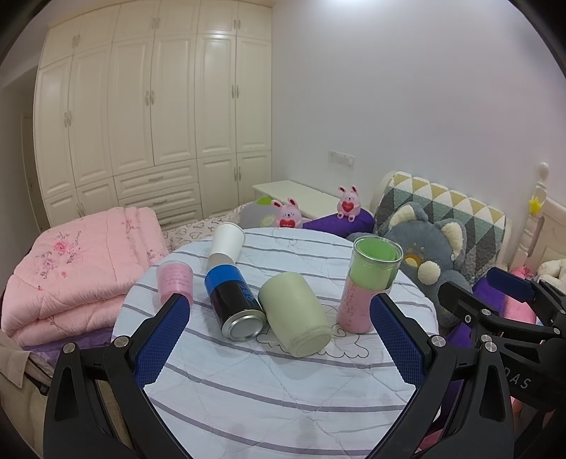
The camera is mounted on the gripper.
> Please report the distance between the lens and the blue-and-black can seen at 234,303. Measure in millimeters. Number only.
271
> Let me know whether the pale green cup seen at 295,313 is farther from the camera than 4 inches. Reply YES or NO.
YES
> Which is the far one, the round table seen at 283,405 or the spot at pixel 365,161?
spot at pixel 365,161
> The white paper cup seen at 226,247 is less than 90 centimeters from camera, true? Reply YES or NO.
YES
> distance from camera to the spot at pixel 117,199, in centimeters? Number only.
151.4
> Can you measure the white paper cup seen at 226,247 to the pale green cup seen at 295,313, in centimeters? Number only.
20.9
